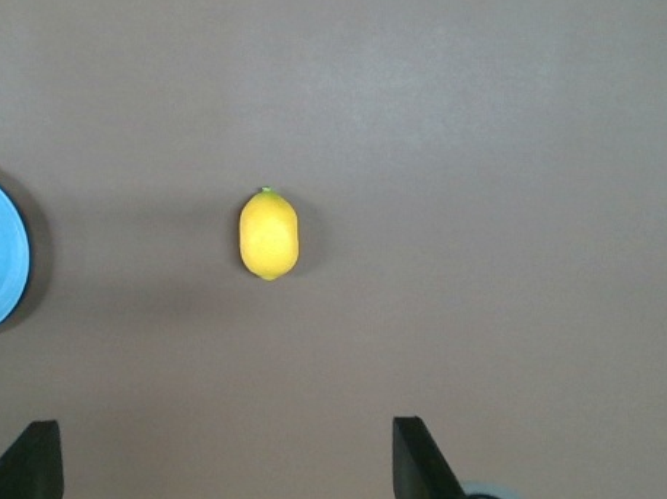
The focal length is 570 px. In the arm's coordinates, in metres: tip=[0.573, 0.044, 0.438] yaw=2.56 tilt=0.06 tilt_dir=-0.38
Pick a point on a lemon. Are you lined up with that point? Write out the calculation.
Lemon: pixel (268, 236)
Where the gripper would land: (274, 234)
Error right in the image: about -0.006 m
Error up in the image: about -0.002 m
Image right, in the arm's axes = (cos(yaw), sin(yaw)) = (cos(2.56), sin(2.56)) = (-0.836, 0.549)
Image up, in the arm's axes = (-sin(yaw), cos(yaw)) = (-0.549, -0.836)
Move = error right * image right + error up * image up = -0.006 * (-0.836, 0.549) + (-0.002) * (-0.549, -0.836) = (0.006, -0.002) m
Target = tip + move = (0.573, 0.044) + (0.006, -0.002) = (0.579, 0.042) m
Distance to move = sqrt(0.006^2 + (-0.002)^2) = 0.006 m
Lined up (within 0.02 m)? 0.006 < 0.02, so yes
